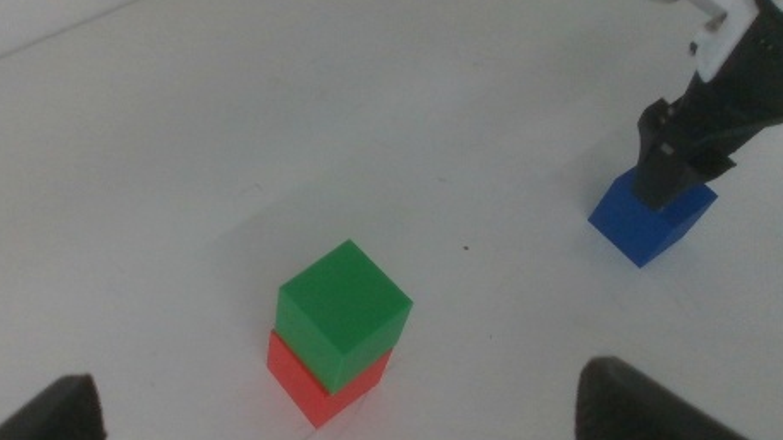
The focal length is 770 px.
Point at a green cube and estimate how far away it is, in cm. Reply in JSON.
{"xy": [345, 307], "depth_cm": 39.2}
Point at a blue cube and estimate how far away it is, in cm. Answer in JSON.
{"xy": [641, 230], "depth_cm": 53.7}
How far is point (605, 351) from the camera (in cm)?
51.3
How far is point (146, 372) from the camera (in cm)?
49.1
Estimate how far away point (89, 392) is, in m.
0.114
